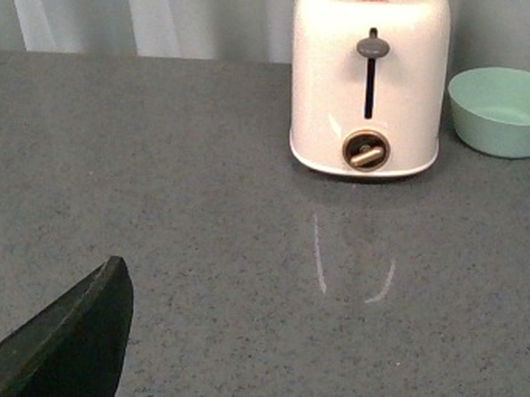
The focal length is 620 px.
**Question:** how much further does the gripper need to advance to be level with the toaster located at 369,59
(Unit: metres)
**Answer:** Approx. 0.367 metres.

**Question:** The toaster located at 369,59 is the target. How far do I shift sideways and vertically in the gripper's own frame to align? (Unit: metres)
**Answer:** Right 0.032 metres, down 0.105 metres.

